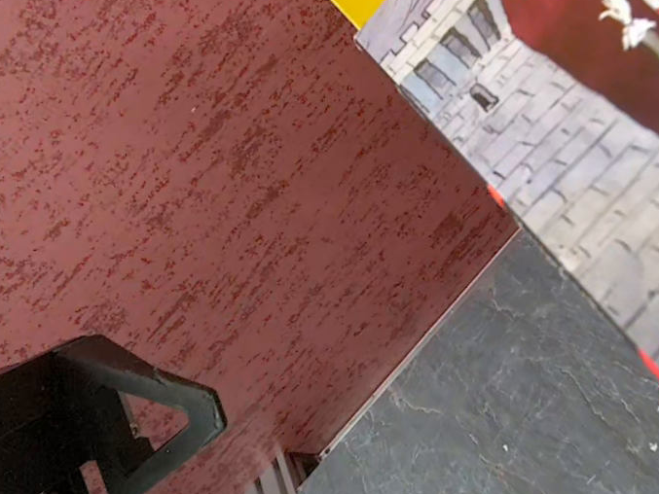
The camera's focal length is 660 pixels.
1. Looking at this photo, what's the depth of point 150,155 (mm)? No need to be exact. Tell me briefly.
Depth: 585 millimeters.
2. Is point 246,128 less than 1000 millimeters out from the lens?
yes
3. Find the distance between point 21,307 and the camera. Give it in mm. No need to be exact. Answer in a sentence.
It's roughly 619 millimeters from the lens.
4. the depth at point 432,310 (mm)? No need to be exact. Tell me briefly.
771 millimeters, roughly.
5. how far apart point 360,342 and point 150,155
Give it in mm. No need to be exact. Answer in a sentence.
The distance is about 309 millimeters.
